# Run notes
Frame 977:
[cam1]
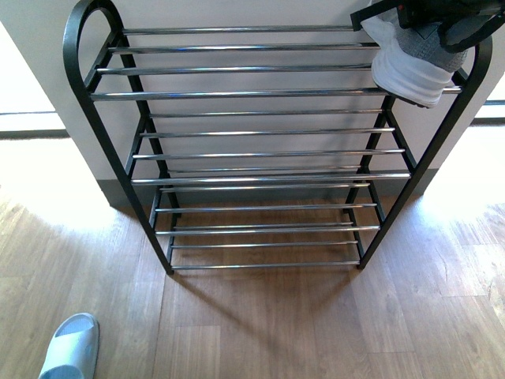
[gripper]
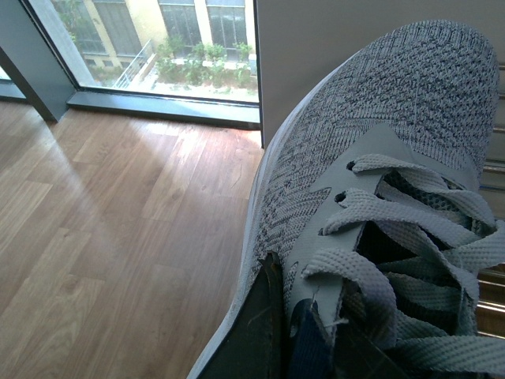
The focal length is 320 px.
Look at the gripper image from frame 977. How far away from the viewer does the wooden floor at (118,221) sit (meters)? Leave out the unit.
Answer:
0.903
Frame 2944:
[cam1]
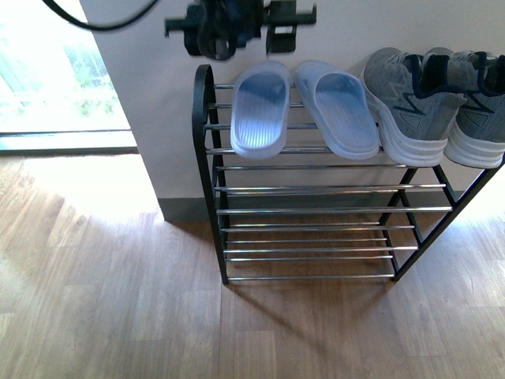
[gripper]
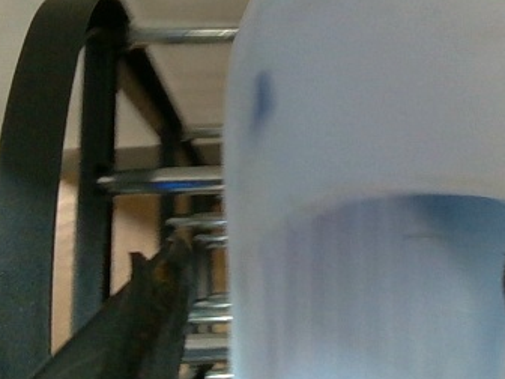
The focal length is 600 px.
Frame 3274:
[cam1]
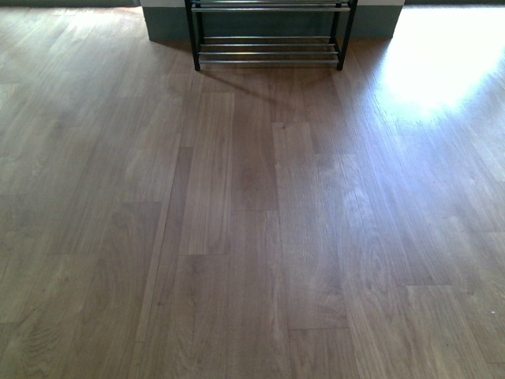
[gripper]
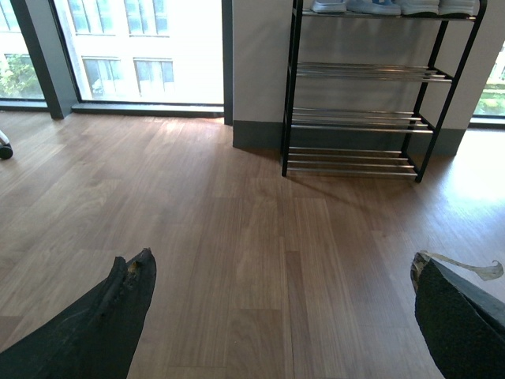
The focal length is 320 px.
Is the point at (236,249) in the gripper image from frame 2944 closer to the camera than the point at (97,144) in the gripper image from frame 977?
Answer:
Yes
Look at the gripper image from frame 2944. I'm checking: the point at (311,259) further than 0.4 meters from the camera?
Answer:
No
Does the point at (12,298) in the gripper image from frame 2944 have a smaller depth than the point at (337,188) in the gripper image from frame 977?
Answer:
No
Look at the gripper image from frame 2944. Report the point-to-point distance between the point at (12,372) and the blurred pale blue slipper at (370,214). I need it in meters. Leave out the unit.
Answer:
0.110
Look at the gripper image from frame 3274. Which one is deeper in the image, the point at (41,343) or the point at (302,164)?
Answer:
point at (302,164)
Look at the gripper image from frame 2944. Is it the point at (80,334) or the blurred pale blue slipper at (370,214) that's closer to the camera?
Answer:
point at (80,334)
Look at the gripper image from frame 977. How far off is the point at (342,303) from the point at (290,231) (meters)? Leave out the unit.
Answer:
0.027
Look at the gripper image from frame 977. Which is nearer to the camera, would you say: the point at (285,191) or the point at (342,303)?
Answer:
point at (342,303)
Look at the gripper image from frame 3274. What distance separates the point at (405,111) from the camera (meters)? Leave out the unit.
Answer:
1.169
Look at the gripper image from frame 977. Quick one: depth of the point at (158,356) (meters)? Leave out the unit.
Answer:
0.682
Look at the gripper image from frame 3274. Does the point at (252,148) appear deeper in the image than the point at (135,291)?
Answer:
Yes
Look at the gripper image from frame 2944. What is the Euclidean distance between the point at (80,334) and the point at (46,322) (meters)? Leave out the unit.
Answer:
0.076
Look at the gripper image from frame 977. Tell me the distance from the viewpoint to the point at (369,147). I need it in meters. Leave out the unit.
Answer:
0.105
